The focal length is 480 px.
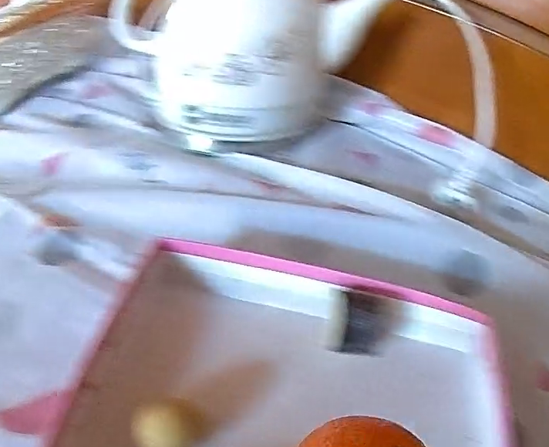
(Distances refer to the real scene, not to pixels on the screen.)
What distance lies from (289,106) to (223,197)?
0.12m

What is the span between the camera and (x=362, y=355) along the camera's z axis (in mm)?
221

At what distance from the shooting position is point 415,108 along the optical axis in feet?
1.52

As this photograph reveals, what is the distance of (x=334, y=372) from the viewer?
0.23m

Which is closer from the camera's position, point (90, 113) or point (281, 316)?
point (281, 316)

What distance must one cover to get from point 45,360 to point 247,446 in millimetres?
115

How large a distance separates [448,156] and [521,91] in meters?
0.10

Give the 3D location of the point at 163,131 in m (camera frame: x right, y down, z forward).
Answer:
(-0.100, -0.086, 0.417)

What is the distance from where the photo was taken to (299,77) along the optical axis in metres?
0.38

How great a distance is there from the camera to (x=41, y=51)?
0.47m

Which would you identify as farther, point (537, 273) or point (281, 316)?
point (537, 273)

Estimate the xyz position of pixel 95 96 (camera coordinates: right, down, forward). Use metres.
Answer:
(-0.191, -0.144, 0.472)

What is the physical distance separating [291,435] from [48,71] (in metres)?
0.49

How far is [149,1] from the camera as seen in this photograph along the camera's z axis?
0.54 metres

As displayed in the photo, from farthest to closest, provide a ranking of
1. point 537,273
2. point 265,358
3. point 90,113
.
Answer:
point 90,113 > point 537,273 > point 265,358

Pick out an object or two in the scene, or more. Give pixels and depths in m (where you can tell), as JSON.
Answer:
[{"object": "yellowish fruit", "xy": [166, 428], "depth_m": 0.171}, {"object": "pink-rimmed tray", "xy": [501, 369]}, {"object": "woven box", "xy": [4, 52]}, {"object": "white teapot", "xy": [243, 52], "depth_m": 0.350}]

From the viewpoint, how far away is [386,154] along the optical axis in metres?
0.43

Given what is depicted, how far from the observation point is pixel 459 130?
1.469 ft
